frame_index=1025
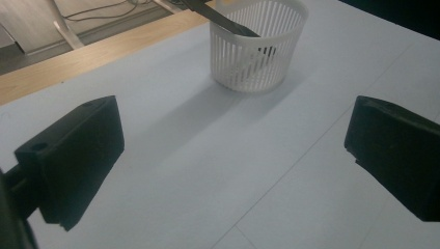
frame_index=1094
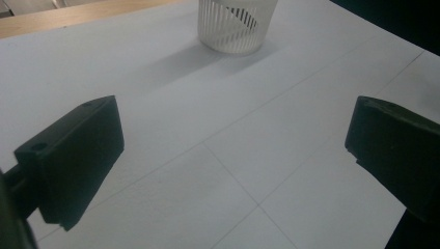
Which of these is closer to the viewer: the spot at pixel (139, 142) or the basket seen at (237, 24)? The spot at pixel (139, 142).
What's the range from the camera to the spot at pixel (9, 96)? 10.2 in.
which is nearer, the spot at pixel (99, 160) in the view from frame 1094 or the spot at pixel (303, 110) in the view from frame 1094 The spot at pixel (99, 160) in the view from frame 1094.
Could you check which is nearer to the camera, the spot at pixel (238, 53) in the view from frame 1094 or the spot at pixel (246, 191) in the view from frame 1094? The spot at pixel (246, 191) in the view from frame 1094.
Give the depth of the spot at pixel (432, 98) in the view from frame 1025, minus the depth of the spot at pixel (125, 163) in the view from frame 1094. 4.4 in.
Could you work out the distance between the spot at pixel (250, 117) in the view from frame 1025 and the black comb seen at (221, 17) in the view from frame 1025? 5.0 in.
